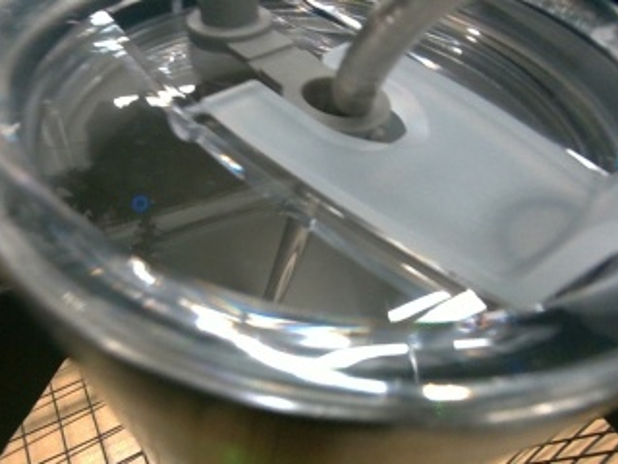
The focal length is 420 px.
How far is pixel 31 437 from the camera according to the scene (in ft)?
0.554

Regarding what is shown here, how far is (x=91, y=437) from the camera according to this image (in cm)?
17.1

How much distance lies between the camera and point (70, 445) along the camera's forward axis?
0.168 meters

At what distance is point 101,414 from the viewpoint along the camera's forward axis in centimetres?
17.7

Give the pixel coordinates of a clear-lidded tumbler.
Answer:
(269, 290)
